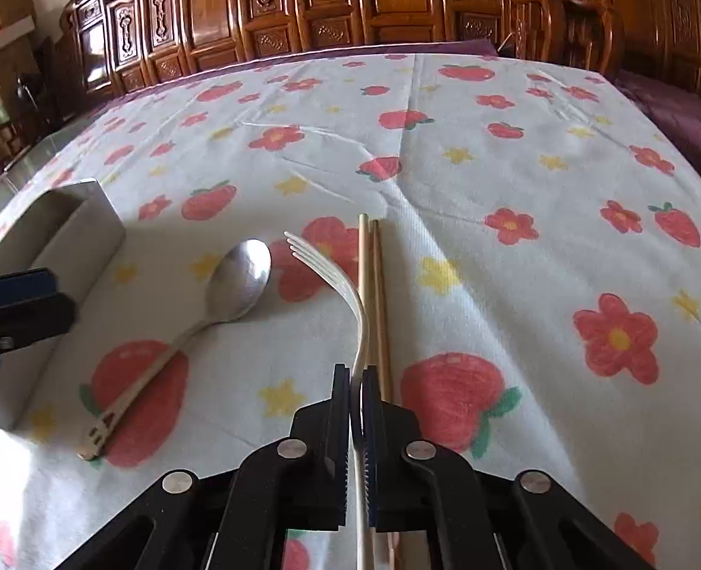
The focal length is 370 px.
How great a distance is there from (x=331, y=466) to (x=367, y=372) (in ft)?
0.145

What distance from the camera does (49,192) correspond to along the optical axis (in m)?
0.262

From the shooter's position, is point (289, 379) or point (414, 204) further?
point (414, 204)

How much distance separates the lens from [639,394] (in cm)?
13.1

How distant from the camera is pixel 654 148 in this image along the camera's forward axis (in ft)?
0.893

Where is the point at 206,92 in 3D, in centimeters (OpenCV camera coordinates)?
(-24.2, -32.3, 52.1)

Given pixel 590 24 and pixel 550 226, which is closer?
pixel 550 226

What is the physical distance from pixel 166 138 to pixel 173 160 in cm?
8.8

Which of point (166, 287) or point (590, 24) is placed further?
point (590, 24)

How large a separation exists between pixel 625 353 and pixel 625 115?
1.205 ft

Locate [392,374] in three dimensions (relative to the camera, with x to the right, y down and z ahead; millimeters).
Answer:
(19, 41, 163)

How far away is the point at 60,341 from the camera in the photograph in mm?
203

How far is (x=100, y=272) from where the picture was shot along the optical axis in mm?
243

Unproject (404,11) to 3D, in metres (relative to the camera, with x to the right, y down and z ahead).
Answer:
(0.168, -0.877, 0.927)

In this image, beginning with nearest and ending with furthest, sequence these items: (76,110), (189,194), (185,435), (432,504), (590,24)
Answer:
(432,504)
(185,435)
(189,194)
(590,24)
(76,110)

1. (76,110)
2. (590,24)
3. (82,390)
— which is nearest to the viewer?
(82,390)

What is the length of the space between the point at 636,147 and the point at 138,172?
0.543 m

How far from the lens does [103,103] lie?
51.14 inches

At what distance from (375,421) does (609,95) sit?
547mm

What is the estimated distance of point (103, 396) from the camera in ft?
0.562

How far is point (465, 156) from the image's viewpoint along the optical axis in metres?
0.275

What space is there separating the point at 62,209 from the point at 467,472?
388mm

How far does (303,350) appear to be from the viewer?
0.178m
